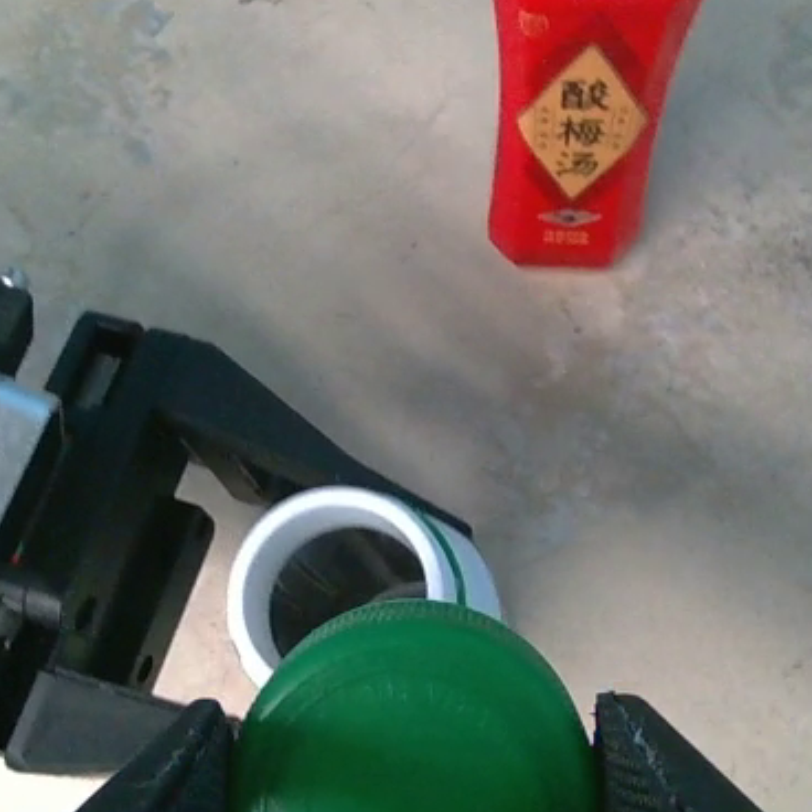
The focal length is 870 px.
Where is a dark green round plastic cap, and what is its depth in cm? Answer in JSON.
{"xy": [413, 786], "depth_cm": 8.8}
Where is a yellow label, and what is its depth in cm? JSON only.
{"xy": [599, 89], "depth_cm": 26.0}
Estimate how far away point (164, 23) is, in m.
0.431
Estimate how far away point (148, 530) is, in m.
0.220
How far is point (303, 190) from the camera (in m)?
0.393
